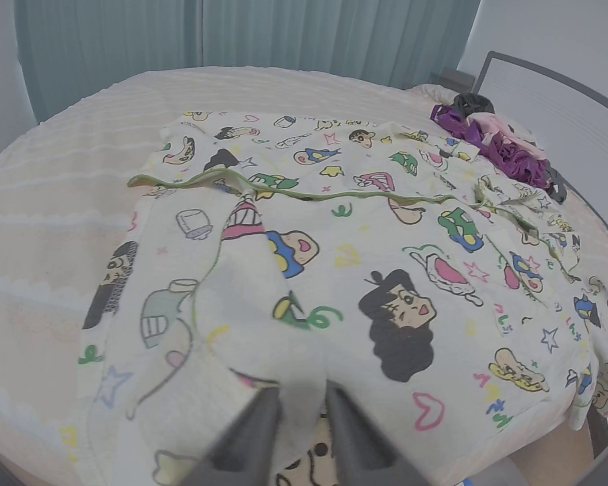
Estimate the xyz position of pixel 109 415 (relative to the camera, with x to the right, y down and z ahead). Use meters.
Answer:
(-0.086, 0.073, 0.064)

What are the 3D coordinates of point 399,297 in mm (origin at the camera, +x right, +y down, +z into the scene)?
(55, 31, 125)

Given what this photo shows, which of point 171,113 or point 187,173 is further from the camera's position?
point 171,113

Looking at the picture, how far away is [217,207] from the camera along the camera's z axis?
0.546 ft

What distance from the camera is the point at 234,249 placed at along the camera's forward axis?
0.428 feet

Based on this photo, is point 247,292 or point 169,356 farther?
point 247,292

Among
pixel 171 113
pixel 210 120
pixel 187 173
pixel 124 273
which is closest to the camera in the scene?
pixel 124 273

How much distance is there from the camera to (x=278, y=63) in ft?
4.087

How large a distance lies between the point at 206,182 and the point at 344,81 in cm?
100.7

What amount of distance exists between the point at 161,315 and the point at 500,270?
0.856 ft

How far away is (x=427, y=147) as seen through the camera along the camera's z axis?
33.4 centimetres

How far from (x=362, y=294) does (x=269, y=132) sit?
26.9 centimetres

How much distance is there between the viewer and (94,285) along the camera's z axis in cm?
10.8

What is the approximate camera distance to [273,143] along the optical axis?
0.278 m

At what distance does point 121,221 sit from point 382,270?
7.81 inches

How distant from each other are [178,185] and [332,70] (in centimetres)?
157.4

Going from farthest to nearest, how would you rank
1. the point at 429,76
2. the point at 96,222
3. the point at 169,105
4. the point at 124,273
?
1. the point at 429,76
2. the point at 169,105
3. the point at 96,222
4. the point at 124,273

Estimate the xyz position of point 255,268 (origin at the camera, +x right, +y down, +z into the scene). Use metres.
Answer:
(-0.027, 0.013, 0.123)

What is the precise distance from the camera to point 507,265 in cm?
17.4

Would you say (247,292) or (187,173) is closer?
(247,292)

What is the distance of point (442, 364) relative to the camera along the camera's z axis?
0.329 ft

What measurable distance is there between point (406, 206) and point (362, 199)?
4.3cm

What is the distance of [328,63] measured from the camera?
126.9 centimetres
